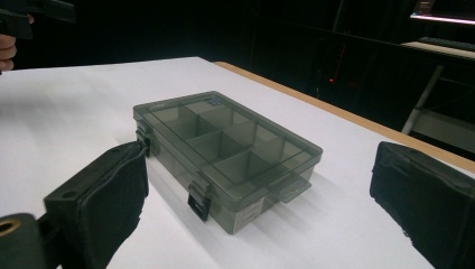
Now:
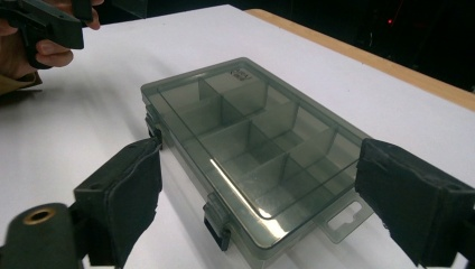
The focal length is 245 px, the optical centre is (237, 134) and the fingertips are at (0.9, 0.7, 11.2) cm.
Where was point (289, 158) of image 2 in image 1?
[252, 153]
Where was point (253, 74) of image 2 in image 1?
[222, 102]
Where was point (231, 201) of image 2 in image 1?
[212, 173]
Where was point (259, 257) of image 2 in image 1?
[233, 210]
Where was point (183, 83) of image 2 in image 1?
[167, 106]
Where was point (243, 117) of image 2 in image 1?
[216, 129]
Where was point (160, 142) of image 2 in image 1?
[146, 147]
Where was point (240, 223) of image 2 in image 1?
[219, 187]
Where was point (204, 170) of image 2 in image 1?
[189, 157]
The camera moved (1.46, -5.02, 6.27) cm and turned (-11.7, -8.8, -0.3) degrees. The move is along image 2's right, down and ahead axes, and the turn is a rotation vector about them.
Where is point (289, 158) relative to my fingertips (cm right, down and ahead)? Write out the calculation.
In image 1: (252, 153)
Lens distortion: small
Without the rotation = (252, 153) rotated by (11.7, 8.8, 0.3) degrees = (291, 103)
Shift in y = 103 − 158 = -55 px
Pixels from centre = 103 − 134 = -31 px
Depth = (focal length × move down − pixels from centre × move ahead) ÷ shift = (245 × (-5.02) − (-31) × 6.27) ÷ (-55) = (-1229.9 − (-194.37)) ÷ (-55) = -1035.53 ÷ (-55) = 18.8 cm
Right of the camera = (x − centre x) × depth ÷ focal length = (289 − 237) × 18.8 ÷ 245 = 4.0 cm
Down from the camera = (y − centre y) × depth ÷ focal length = (158 − 134) × 18.8 ÷ 245 = 1.8 cm
Offset = (right, down, depth) − fingertips = (4.0, 1.8, 18.8) − (0.9, 0.7, 11.2) = (3.1, 1.1, 7.6) cm
Between the fingers? no
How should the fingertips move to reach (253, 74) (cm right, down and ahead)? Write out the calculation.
In image 1: (222, 102)
Lens distortion: small
Without the rotation = (222, 102) rotated by (11.7, 8.8, 0.3) degrees = (260, 49)
Shift in y = 49 − 74 = -25 px
Pixels from centre = 49 − 134 = -85 px
Depth = (focal length × move down − pixels from centre × move ahead) ÷ shift = (245 × (-5.02) − (-85) × 6.27) ÷ (-25) = (-1229.9 − (-532.95)) ÷ (-25) = -696.95 ÷ (-25) = 27.9 cm
Right of the camera = (x − centre x) × depth ÷ focal length = (253 − 237) × 27.9 ÷ 245 = 1.8 cm
Down from the camera = (y − centre y) × depth ÷ focal length = (74 − 134) × 27.9 ÷ 245 = -6.8 cm
Offset = (right, down, depth) − fingertips = (1.8, -6.8, 27.9) − (0.9, 0.7, 11.2) = (0.9, -7.5, 16.7) cm
Between the fingers? no
